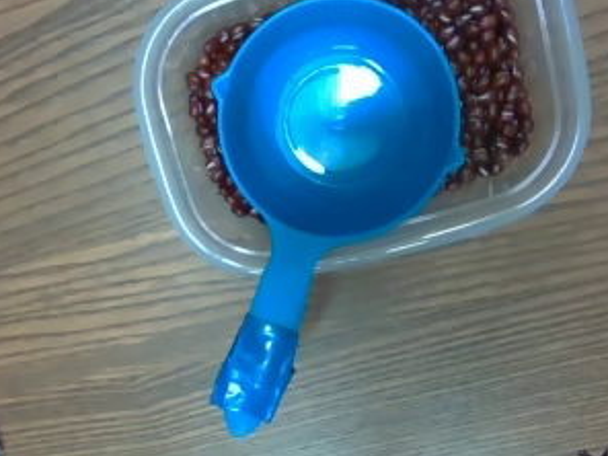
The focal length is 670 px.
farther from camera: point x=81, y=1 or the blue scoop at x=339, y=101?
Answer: point x=81, y=1
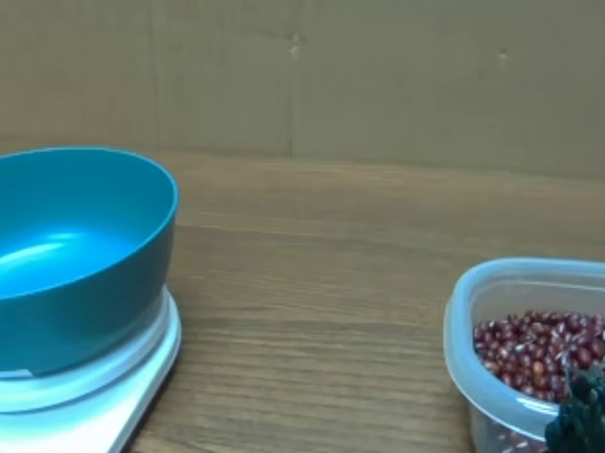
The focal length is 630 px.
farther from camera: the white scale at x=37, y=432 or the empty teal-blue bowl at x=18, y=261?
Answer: the empty teal-blue bowl
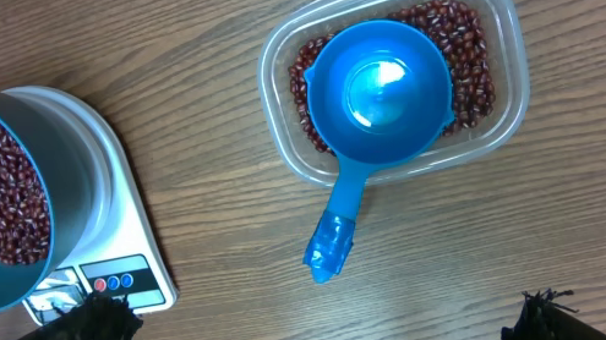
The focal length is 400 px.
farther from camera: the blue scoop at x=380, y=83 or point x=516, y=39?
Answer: the blue scoop at x=380, y=83
